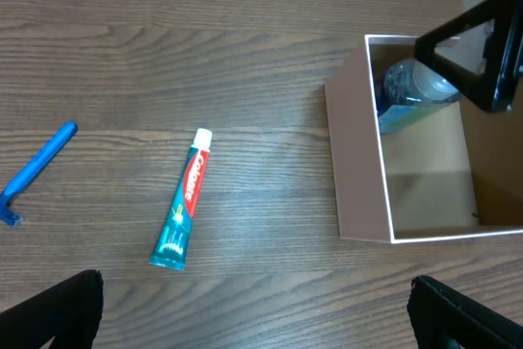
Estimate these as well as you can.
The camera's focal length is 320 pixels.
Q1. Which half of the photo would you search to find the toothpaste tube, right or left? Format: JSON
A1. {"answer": "left"}

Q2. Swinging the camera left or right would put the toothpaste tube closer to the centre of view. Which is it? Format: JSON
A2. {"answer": "left"}

